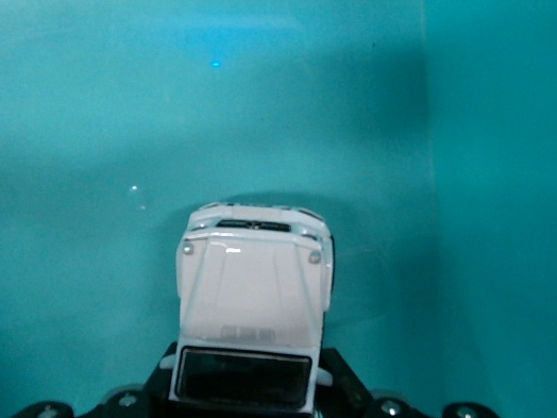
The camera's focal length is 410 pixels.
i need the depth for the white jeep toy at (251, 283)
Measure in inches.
4.8 in
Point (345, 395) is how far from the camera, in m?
0.118 m
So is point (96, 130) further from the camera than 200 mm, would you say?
no
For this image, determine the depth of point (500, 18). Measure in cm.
11.1 cm
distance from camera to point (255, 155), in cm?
15.3 cm
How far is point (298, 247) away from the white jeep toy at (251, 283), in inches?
0.7 in
